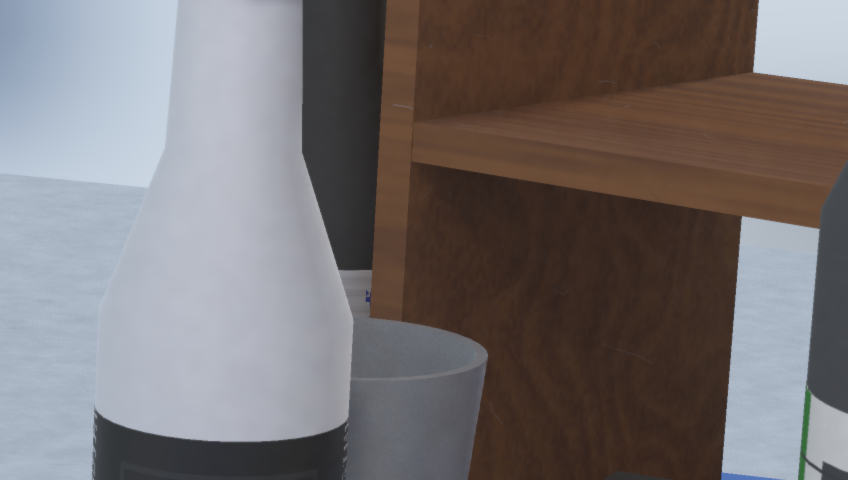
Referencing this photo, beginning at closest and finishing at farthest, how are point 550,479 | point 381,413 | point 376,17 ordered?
point 381,413
point 376,17
point 550,479

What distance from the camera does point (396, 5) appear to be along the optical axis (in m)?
0.812

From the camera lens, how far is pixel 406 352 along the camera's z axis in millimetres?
771

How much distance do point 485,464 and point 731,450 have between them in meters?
2.961

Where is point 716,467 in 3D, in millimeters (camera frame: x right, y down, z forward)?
(105, 81, 1004)

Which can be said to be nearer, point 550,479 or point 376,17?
point 376,17

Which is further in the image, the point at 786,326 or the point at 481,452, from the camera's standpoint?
the point at 786,326

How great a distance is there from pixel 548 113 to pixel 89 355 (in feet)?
10.945

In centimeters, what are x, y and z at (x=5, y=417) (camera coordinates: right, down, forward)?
(-56.0, 23.7, 375.5)

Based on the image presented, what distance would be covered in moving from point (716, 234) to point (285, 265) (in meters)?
0.364

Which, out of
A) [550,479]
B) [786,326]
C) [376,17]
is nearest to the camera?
[376,17]

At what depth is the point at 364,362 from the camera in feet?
2.544

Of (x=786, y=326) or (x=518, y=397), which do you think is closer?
(x=518, y=397)

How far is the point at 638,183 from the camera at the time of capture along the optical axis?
0.773 m

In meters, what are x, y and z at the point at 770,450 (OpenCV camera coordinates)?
(0.471, 0.286, 3.813)

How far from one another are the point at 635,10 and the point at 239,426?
1.038ft

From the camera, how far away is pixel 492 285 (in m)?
0.863

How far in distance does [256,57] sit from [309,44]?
0.206 m

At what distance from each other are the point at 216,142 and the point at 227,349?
0.155ft

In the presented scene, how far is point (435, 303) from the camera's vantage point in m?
0.838

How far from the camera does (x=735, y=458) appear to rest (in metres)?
3.761

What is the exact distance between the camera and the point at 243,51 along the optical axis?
635 mm

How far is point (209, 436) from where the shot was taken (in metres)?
0.636
